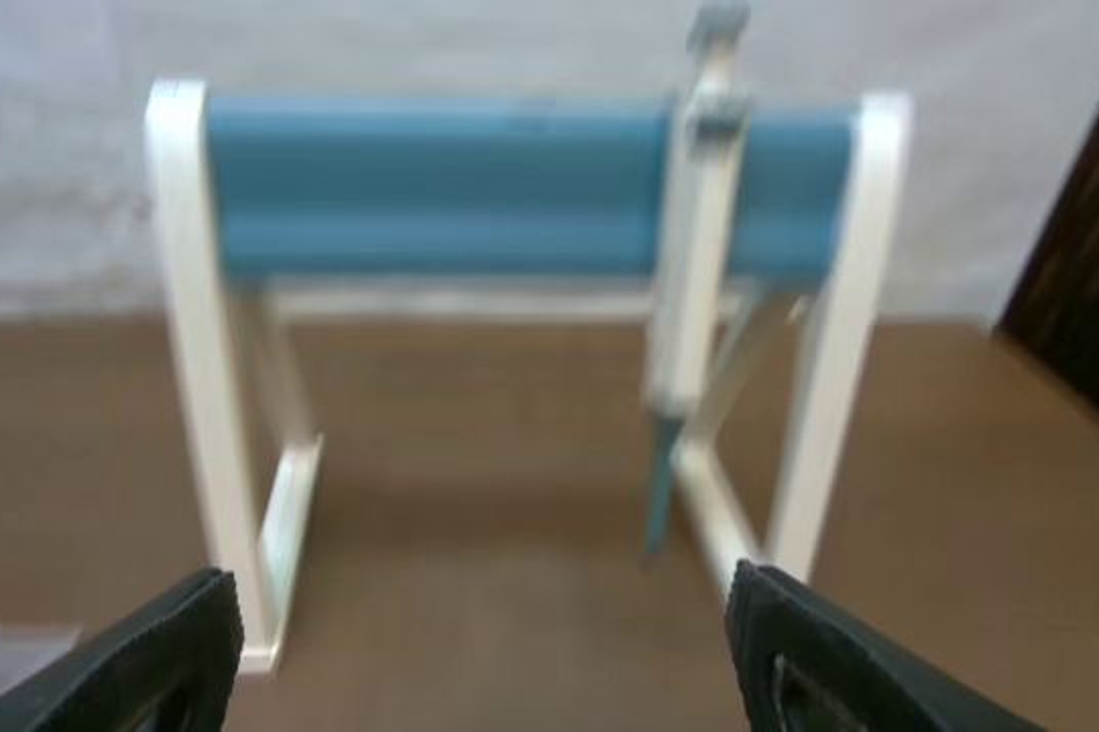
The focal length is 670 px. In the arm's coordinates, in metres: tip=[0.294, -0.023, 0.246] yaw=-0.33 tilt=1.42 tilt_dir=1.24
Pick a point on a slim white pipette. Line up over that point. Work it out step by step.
Slim white pipette: at (692, 287)
Going straight down, the gripper lands: below the image
Error right in the image ≈ 0.078 m
Error up in the image ≈ 0.173 m
Image right, in the arm's axes = (cos(yaw), sin(yaw)) = (cos(-0.33), sin(-0.33)) = (0.946, -0.324)
Image up, in the arm's axes = (-sin(yaw), cos(yaw)) = (0.324, 0.946)
Move = error right × image right + error up × image up = 0.078 × (0.946, -0.324) + 0.173 × (0.324, 0.946) = (0.130, 0.138) m
Target = tip + move = (0.294, -0.023) + (0.130, 0.138) = (0.424, 0.115) m
Distance to move = √(0.130² + 0.138²) = 0.190 m
Lined up already (within 0.02 m)? 0.190 ≥ 0.02, so no
